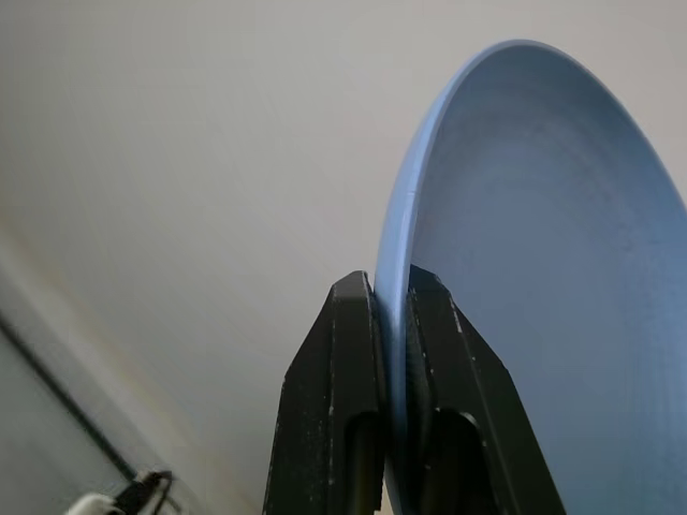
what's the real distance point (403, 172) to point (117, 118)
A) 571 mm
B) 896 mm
B
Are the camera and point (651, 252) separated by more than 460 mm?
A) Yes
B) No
B
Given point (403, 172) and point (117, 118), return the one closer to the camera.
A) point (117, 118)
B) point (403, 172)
B
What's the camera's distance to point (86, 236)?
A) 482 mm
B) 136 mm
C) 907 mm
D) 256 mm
C
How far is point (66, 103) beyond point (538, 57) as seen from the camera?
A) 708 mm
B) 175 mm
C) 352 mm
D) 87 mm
A
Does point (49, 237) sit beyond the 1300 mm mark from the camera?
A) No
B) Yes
A
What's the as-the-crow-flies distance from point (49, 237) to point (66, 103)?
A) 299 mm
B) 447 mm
A
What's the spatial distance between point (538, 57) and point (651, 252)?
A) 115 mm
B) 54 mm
A
